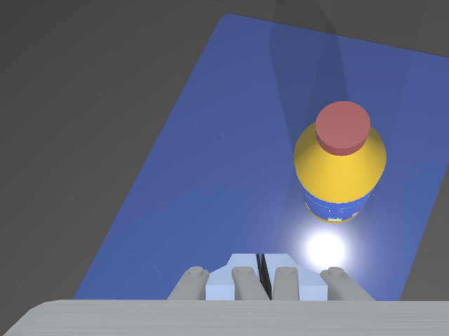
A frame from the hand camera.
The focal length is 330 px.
To center the bottle on the tool axis, the gripper moves 5.7 cm to the right and 3.1 cm up.
Right now, point (382,294) is 24.9 cm from the gripper tips.
The end effector points straight at point (111,106) after shifting 18.4 cm to the left and 7.3 cm up.
Along the gripper's pointing direction, the bottle lies ahead of the fingertips by 9.6 cm.
The move that takes the tool tip to point (209,117), in its own frame, is 4.0 cm to the left, 5.8 cm up and 31.5 cm forward.
From where the picture was taken, point (111,106) is about 47.8 cm away.
